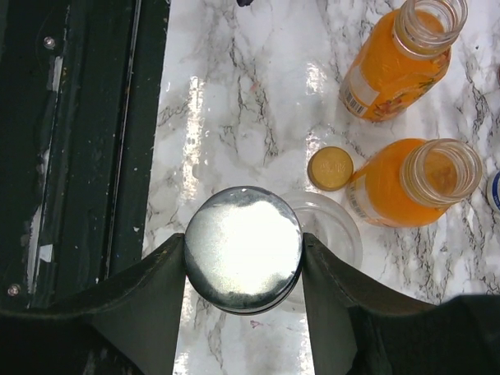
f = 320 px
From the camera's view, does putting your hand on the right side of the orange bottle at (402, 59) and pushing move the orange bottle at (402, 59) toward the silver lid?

yes

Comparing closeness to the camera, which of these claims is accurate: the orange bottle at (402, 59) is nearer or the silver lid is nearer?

the silver lid is nearer

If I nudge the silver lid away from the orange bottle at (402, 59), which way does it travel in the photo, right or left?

left

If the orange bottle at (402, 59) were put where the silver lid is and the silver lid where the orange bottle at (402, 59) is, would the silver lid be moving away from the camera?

yes

